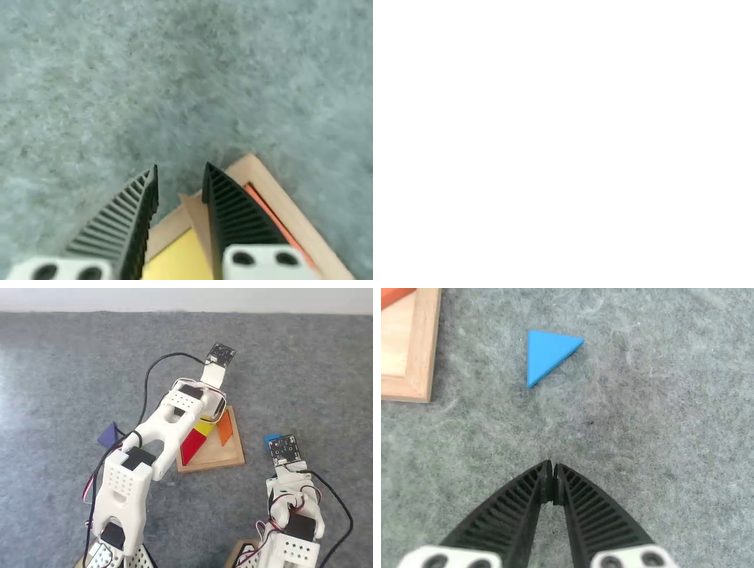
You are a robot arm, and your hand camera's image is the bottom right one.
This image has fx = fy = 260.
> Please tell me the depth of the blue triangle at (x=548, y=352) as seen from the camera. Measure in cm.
16.2 centimeters.
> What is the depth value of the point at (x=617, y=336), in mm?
185 millimeters.
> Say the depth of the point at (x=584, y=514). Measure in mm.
96 millimeters.
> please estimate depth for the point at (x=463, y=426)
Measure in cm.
14.8 centimeters.
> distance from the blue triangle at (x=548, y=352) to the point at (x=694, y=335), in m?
0.123 meters.
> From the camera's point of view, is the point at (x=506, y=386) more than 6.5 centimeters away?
Yes.
